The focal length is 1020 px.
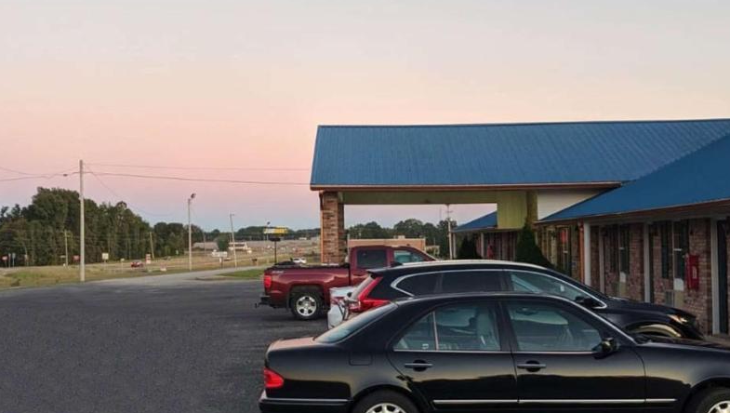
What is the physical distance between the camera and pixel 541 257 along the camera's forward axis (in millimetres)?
30783

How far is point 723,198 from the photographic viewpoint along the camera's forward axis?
15.3m

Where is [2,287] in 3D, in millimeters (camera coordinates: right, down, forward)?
(-18473, 4130, 52671)

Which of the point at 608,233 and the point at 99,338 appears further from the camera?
the point at 608,233

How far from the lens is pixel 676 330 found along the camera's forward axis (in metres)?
13.6

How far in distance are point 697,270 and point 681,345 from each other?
11512 millimetres

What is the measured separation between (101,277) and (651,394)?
65.0 metres

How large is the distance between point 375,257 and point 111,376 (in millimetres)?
10281

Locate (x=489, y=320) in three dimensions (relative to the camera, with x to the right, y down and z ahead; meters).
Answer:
(1.08, 0.98, 8.80)

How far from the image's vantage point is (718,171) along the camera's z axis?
19989mm

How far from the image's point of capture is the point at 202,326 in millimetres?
23538

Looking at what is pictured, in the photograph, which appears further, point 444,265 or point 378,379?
point 444,265

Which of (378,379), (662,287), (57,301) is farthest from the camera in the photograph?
(57,301)

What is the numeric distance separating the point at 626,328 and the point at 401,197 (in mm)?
22085

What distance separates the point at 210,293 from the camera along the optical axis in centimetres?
4196

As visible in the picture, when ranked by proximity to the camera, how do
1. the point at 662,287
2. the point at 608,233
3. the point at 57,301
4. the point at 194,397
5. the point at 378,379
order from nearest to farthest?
the point at 378,379, the point at 194,397, the point at 662,287, the point at 608,233, the point at 57,301

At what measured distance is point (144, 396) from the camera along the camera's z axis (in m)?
12.8

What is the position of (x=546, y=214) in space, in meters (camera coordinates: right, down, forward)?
(5.99, 0.26, 33.42)

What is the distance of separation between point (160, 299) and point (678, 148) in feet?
64.2

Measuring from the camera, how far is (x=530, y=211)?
33.9 meters

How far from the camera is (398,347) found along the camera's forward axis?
28.6 ft

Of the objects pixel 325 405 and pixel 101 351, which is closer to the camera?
pixel 325 405

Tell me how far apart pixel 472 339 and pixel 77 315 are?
2166 cm
